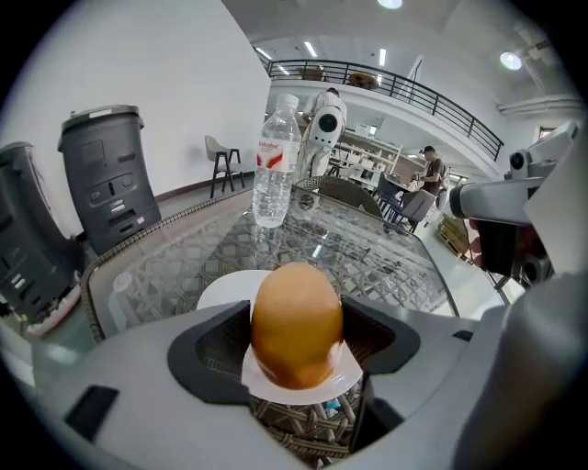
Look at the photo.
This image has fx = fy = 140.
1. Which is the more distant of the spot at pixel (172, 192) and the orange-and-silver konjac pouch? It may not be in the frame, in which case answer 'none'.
none
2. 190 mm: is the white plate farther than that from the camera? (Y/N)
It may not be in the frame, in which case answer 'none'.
N
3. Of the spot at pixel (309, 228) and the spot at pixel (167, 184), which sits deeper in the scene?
That's the spot at pixel (167, 184).
